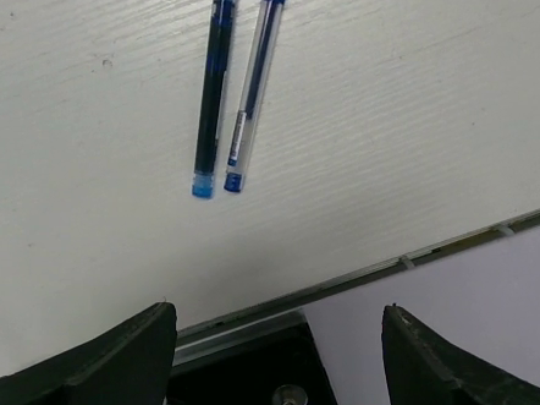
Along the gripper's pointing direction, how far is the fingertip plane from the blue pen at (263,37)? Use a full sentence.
In the pointing direction, the distance still to close between the jaws and the blue pen at (263,37) is 12.5 cm.
